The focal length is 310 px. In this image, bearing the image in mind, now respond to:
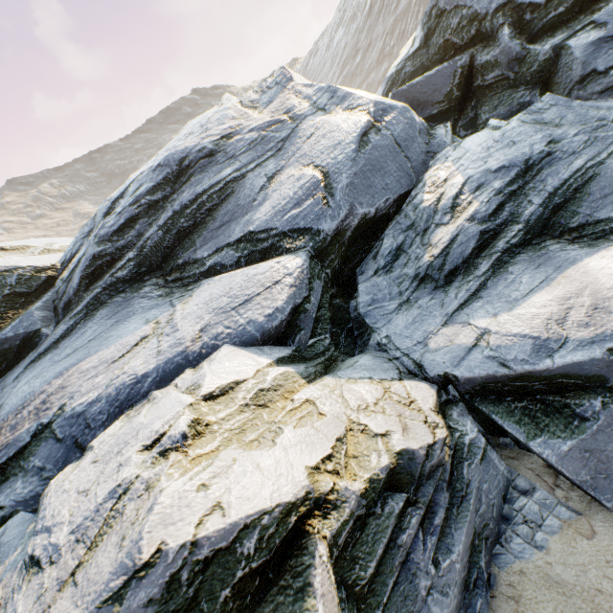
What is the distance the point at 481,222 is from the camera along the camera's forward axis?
5.58 meters

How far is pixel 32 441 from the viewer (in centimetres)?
577

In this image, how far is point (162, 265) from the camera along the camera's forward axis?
31.0ft

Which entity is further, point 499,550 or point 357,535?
point 499,550

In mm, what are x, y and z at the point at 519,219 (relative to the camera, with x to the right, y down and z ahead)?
(3726, -1516, 5359)

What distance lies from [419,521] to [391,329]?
10.6ft

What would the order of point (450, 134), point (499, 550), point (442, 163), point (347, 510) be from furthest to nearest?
1. point (450, 134)
2. point (442, 163)
3. point (499, 550)
4. point (347, 510)

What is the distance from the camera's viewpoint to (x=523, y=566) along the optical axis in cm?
377

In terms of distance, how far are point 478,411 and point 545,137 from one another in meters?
5.45

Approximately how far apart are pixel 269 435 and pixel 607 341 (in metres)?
3.96

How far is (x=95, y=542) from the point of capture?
278cm

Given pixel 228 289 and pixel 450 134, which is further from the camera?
pixel 450 134

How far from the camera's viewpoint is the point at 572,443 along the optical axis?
365 cm

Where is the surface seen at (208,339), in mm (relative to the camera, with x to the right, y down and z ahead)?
(-1690, 569, 5277)

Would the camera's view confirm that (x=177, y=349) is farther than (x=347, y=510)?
Yes

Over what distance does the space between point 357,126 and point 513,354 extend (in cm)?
644

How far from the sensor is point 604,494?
3.69 metres

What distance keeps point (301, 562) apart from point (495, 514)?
10.3 ft

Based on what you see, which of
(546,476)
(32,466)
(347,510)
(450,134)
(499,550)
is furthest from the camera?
(450,134)

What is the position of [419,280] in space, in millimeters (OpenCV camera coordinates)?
(2249, -526, 6125)

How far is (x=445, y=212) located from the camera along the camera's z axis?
6309 mm

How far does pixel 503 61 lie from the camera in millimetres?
9125

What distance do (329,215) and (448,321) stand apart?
3.12 meters
